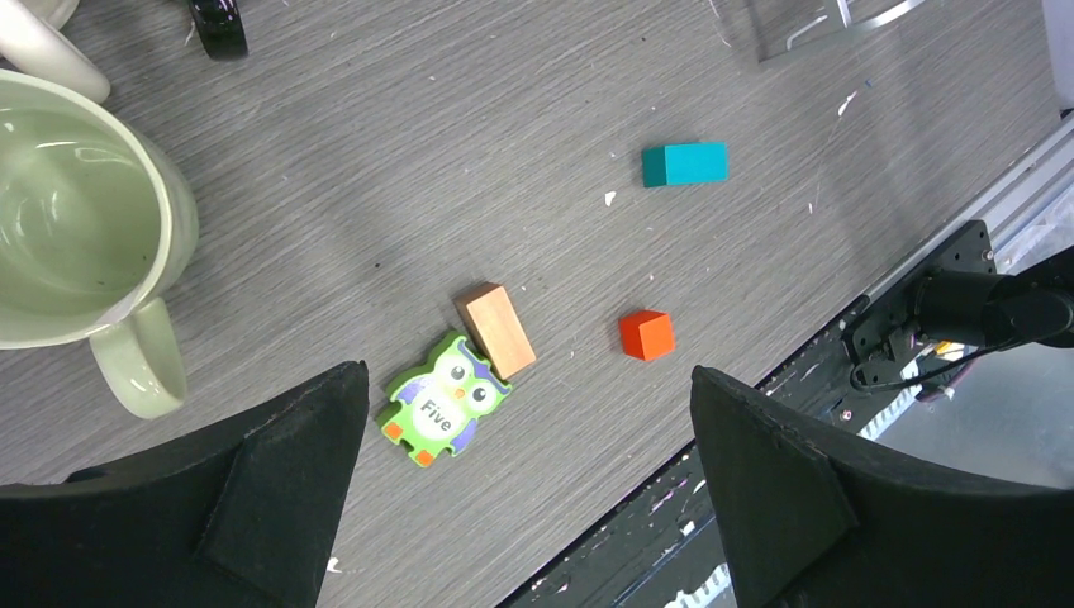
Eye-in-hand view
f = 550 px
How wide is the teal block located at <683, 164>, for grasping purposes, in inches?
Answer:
1.1 inches
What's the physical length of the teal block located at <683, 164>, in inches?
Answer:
2.3 inches
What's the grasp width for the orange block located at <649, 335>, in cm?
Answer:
3.3 centimetres
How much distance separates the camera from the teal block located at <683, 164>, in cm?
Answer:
34.7 centimetres
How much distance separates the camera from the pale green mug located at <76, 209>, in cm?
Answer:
24.5 centimetres
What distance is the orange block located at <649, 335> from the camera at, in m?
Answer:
0.354 metres
